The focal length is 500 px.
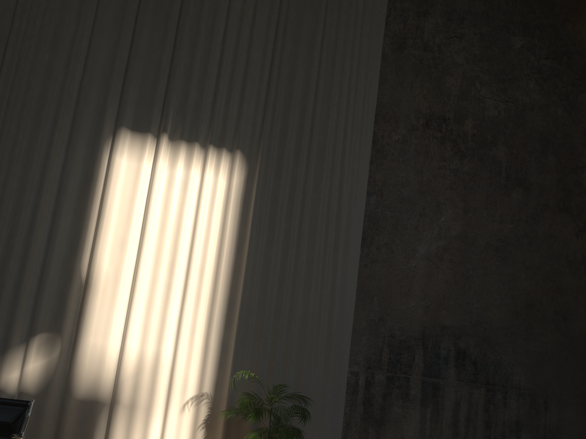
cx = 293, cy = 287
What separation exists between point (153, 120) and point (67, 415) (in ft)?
13.2

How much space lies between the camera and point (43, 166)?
21.7 feet

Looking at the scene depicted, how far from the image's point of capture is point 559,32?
853cm

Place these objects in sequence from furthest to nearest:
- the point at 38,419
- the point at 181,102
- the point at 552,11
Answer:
1. the point at 552,11
2. the point at 181,102
3. the point at 38,419

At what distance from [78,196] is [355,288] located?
12.9 ft

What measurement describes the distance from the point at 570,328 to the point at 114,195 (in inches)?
277

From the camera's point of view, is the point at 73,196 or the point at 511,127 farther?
the point at 511,127

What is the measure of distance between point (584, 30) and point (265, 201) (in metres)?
6.46

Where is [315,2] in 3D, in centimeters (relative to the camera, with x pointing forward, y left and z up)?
(760, -34, 431)

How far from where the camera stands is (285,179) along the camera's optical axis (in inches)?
282

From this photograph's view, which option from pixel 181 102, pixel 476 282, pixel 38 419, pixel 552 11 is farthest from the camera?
pixel 552 11

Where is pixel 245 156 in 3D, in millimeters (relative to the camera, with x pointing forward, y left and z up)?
(7121, 677, 1858)

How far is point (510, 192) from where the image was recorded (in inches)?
313

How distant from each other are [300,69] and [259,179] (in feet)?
6.03

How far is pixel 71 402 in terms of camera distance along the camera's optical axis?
245 inches

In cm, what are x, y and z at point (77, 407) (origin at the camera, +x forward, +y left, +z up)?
(627, 268, -150)

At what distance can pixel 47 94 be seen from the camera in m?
6.68

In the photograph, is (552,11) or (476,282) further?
(552,11)

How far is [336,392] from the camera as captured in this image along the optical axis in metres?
6.91

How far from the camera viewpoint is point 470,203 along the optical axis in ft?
25.6

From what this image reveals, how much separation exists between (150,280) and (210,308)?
0.88 metres

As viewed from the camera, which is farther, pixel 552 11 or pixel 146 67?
pixel 552 11

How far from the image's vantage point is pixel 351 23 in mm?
7654
